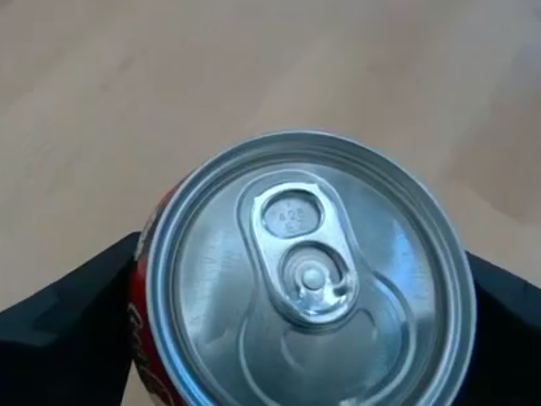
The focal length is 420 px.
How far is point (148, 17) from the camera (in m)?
0.233
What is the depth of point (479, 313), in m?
0.070
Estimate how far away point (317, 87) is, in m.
0.227
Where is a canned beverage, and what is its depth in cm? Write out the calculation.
Position in the image: (302, 306)
Endpoints: (137, 267), (469, 269)
Size in the image = √((469 - 137)² + (269 - 267)²) = 332 px
Physical size ≈ 5.8 cm
Depth = focal length × physical size / size in the image = 420 × 5.8 / 332 = 7.3 cm
